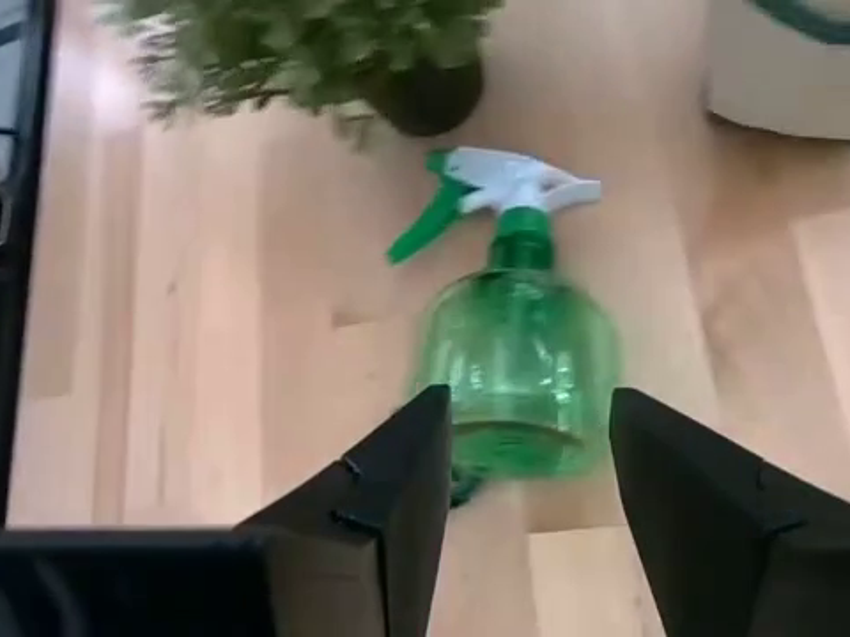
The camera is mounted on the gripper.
Prompt: Question for the scene: gripper goes 20 cm ahead in its facing direction — is the green spray bottle still beyond it? True or false?
Response: False.

Prompt: Is the gripper pointing at the green spray bottle tightly enough, meaning within 1 cm? True or false?
Response: False.

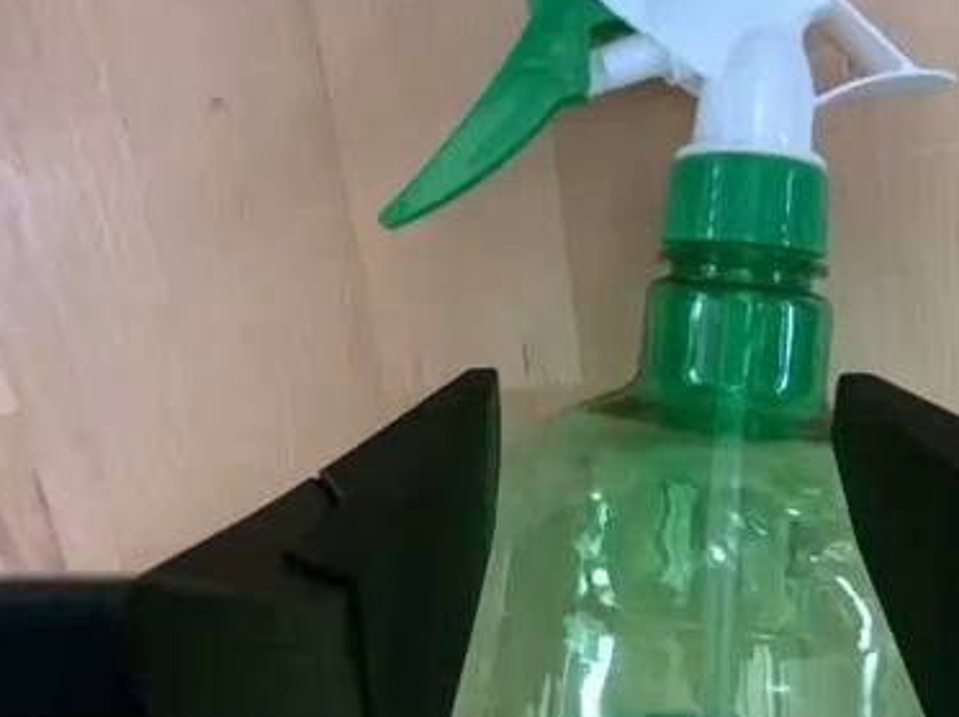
Prompt: Question for the scene: gripper goes 2.3 cm ahead in its facing direction — is the green spray bottle at (718, 402) still beyond it? True or false?
Response: False.

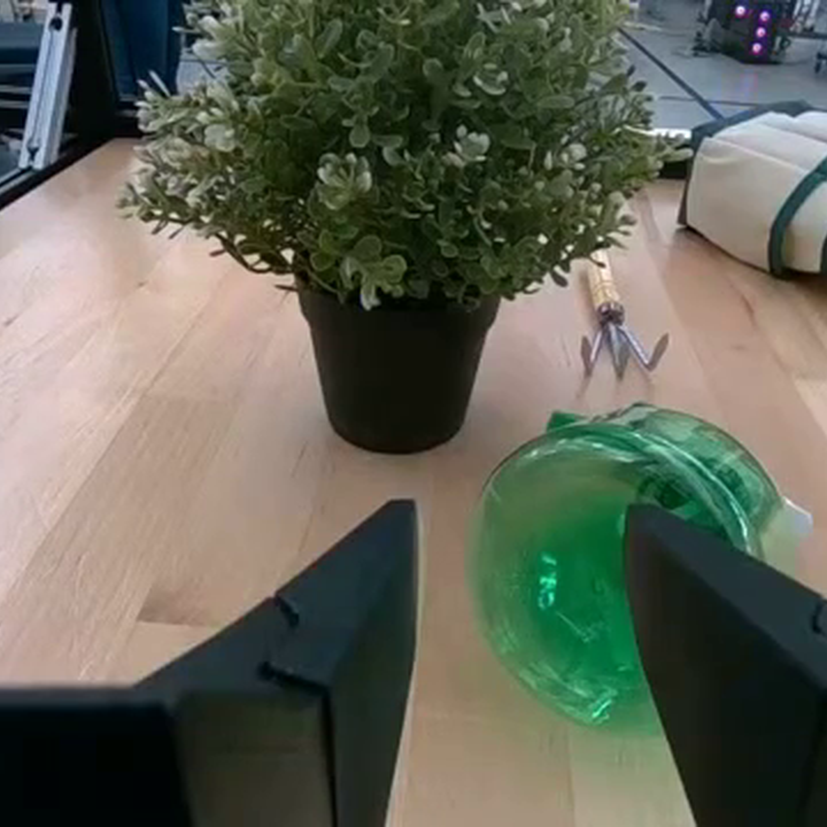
Prompt: Question for the scene: gripper goes 10 cm ahead in its facing direction — is the short wooden-handled rake at (614, 325) still beyond it? True or false?
Response: True.

